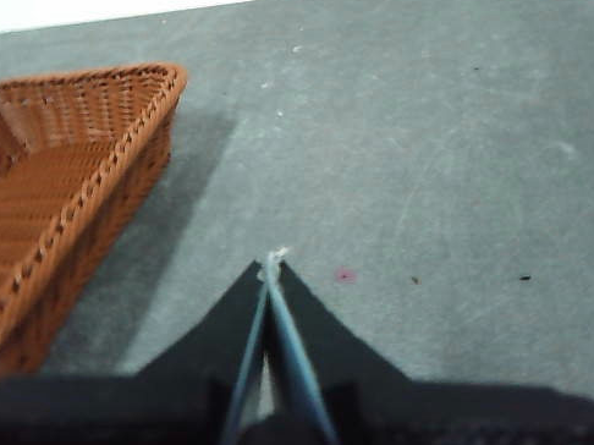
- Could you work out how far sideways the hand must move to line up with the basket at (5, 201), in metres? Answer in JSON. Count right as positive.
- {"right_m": -0.198}
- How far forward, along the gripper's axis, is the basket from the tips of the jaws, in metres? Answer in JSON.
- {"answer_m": 0.257}
